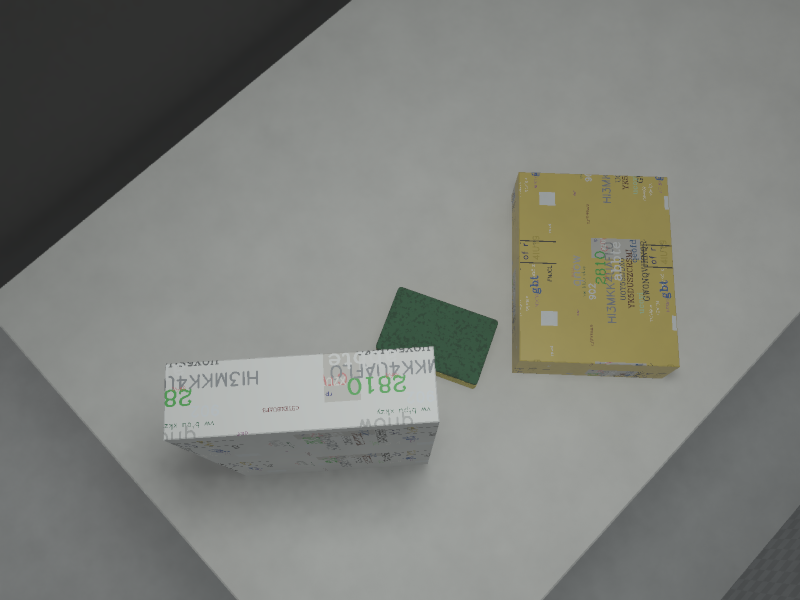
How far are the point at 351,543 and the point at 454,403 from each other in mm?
180

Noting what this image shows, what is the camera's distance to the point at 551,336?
2.630ft

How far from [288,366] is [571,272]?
38.3 centimetres

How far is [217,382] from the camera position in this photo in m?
0.55

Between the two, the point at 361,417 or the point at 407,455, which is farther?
the point at 407,455

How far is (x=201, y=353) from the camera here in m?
0.86

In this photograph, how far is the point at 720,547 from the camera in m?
1.46

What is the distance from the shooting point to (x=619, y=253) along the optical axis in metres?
0.83

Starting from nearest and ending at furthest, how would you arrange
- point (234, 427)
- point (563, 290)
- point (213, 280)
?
1. point (234, 427)
2. point (563, 290)
3. point (213, 280)

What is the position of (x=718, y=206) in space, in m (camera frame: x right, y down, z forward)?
(0.370, -0.109, 0.908)

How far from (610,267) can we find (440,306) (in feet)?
0.60

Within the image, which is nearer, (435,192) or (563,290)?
(563,290)

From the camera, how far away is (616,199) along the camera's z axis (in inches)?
33.33

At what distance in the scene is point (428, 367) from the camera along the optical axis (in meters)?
0.55

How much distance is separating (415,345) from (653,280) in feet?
0.85

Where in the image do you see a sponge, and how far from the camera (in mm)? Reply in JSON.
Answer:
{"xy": [440, 329], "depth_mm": 836}

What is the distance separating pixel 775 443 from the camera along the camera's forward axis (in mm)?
1517

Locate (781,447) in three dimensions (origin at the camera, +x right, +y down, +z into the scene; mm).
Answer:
(738, 285, 1514)
